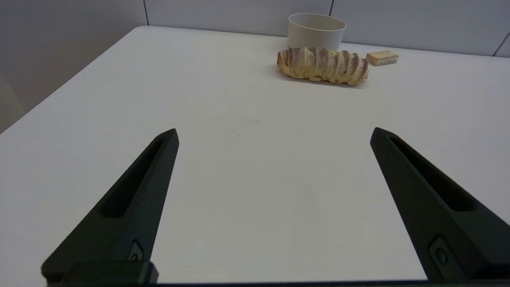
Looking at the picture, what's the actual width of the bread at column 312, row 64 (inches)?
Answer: Around 2 in.
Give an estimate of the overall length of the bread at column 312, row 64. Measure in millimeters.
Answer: Around 147 mm.
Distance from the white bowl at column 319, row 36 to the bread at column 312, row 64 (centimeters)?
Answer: Around 9 cm.
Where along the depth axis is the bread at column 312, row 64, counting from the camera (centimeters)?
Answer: Around 41 cm.
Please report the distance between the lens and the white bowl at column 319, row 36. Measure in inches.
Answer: Around 18 in.
